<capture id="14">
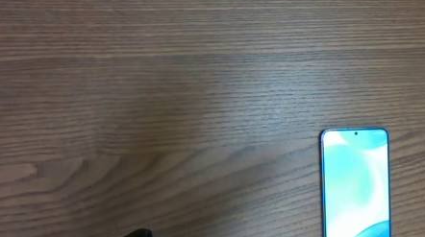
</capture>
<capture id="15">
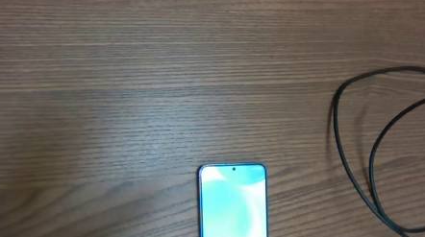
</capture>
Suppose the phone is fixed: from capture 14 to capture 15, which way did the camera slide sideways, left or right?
right
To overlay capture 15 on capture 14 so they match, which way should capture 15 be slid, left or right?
right
